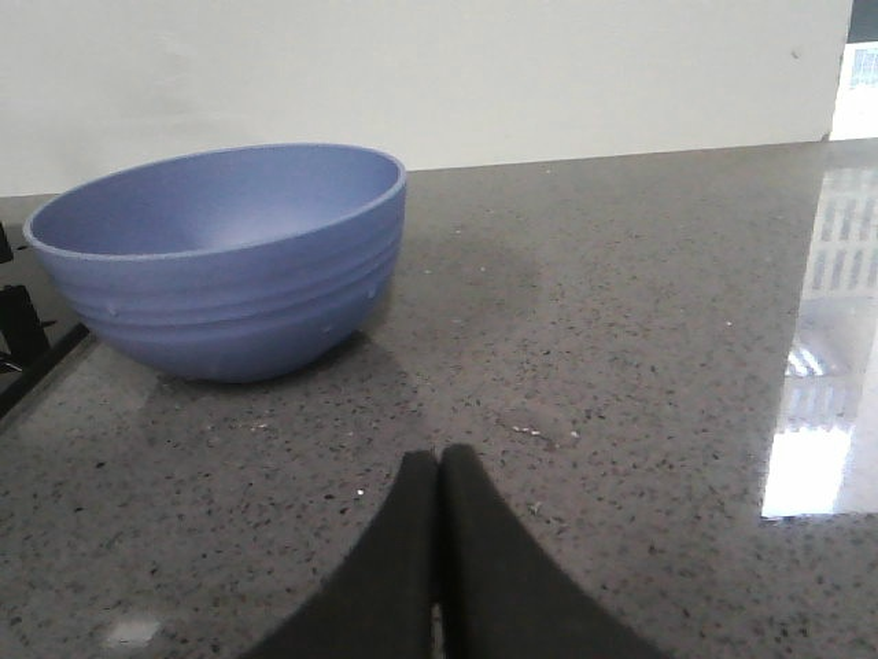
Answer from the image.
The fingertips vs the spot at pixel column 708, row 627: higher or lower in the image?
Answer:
higher
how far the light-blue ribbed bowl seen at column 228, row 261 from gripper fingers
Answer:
approx. 0.130m
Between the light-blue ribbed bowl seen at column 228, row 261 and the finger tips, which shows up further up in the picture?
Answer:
the light-blue ribbed bowl seen at column 228, row 261
